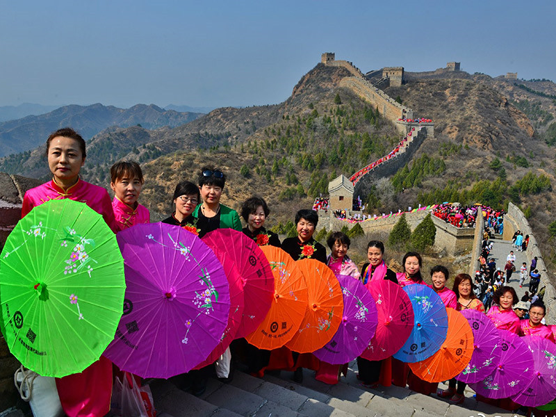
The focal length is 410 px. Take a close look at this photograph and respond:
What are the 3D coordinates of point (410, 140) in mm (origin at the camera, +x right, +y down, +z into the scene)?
(12963, -6709, 39895)

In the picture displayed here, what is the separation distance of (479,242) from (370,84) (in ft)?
127

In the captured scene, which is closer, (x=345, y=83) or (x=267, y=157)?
(x=267, y=157)

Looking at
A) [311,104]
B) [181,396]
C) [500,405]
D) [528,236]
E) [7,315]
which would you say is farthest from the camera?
[311,104]

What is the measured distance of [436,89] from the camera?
195ft

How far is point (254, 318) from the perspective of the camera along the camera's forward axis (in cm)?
323

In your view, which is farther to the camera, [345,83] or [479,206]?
[345,83]

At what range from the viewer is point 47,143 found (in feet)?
8.12

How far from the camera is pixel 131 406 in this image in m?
2.62

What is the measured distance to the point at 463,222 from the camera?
1999 centimetres

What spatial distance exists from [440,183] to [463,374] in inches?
1250

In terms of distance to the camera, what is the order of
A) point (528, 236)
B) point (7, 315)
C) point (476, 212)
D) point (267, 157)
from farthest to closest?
point (267, 157), point (476, 212), point (528, 236), point (7, 315)

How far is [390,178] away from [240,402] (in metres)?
32.4

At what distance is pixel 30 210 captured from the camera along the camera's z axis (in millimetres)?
2310

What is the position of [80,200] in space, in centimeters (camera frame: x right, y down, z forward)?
(-124, -5, 254)

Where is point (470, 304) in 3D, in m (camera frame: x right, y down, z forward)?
(2.25, 1.12, 4.77)

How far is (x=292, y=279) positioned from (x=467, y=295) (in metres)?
2.56

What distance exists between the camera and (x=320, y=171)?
3885cm

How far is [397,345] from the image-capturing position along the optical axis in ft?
13.0

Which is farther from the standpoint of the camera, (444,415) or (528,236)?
(528,236)

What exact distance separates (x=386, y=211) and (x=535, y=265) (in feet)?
50.4

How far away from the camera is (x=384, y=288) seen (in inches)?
156

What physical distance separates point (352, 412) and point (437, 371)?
1251 millimetres
